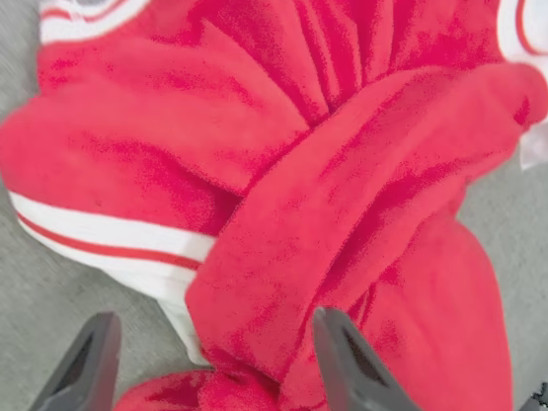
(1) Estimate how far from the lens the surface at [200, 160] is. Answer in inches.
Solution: Its depth is about 6.0in.
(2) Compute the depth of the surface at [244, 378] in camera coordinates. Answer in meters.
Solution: The camera is 0.163m from the surface at [244, 378].
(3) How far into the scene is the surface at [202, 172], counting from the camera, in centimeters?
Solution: 15.3cm.
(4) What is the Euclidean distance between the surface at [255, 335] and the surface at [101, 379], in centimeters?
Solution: I get 7.6cm.
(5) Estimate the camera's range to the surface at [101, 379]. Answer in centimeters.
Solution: 8.0cm or so.
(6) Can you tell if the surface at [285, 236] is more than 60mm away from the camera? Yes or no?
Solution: yes
